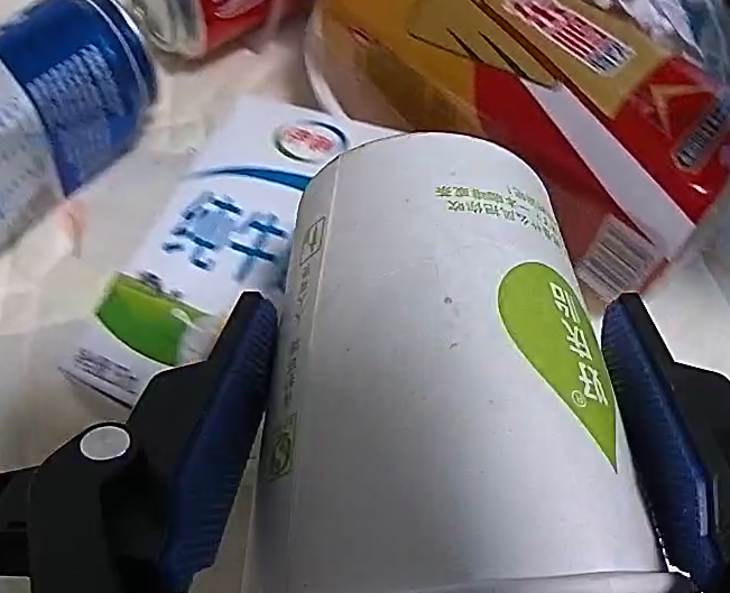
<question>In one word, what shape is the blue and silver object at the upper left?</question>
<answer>Cylindrical</answer>
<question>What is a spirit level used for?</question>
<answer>Checking whether a surface is level</answer>
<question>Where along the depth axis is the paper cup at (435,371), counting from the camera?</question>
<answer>approximately 0.091 metres</answer>
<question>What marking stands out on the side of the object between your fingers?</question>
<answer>It has a green teardrop-shaped logo with white characters inside.</answer>
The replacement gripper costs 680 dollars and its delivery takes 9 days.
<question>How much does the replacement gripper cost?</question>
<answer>The replacement gripper costs 680 dollars.</answer>
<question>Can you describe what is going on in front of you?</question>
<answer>My gripper's two blue-padded fingers are on either side of a whitish paper cup with green printing. Behind it lie a white milk carton, a blue and silver can, part of a red can and some red and gold packaging, all on a pale surface.</answer>
